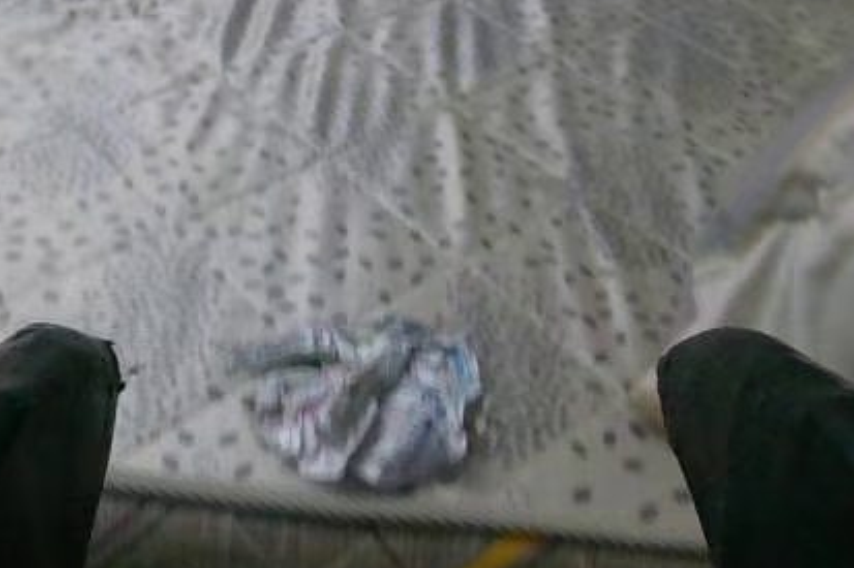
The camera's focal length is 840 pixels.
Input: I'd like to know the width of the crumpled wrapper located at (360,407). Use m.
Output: About 0.095 m.
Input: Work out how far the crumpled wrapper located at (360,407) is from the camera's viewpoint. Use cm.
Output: About 32.9 cm.
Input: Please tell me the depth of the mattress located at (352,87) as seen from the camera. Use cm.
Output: About 51.0 cm.
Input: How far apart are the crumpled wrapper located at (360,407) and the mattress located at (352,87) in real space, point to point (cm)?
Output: About 25.1 cm.
